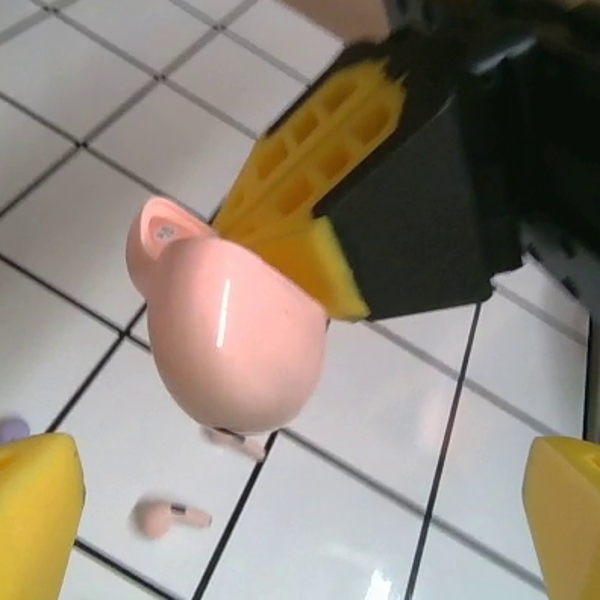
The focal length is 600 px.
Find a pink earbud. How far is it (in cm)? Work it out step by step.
Location: (155, 514)
Edges: (137, 518), (211, 518)
Span in the image = 211 - 137 = 74 px
Physical span ≈ 3.5 cm
Depth = focal length * physical span / span in the image = 600 * 3.5 / 74 = 28.4 cm
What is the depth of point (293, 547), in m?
0.301
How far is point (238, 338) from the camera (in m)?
0.114
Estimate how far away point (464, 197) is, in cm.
13.4
